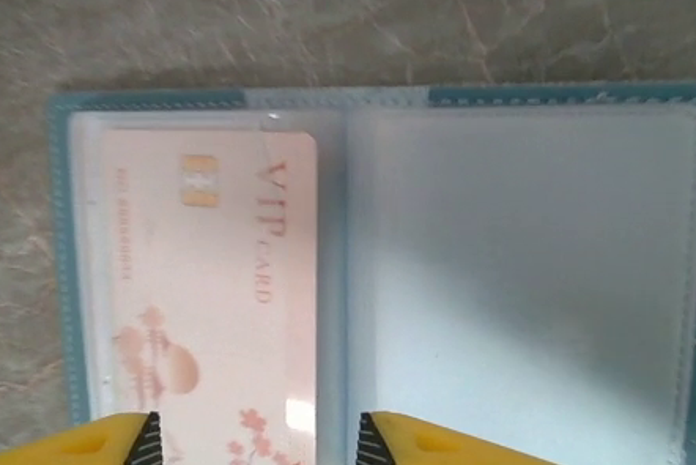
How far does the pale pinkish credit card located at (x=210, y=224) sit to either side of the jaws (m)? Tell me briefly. 0.011m left or so.
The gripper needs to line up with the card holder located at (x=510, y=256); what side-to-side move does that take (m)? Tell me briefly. 0.048m right or so.
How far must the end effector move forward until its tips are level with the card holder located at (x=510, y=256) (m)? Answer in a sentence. The card holder located at (x=510, y=256) is 0.031m ahead.
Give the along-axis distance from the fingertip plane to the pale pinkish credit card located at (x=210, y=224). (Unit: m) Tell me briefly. Roughly 0.052m.
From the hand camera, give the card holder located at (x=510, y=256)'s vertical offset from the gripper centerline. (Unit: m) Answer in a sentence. I'd say 0.014m up.
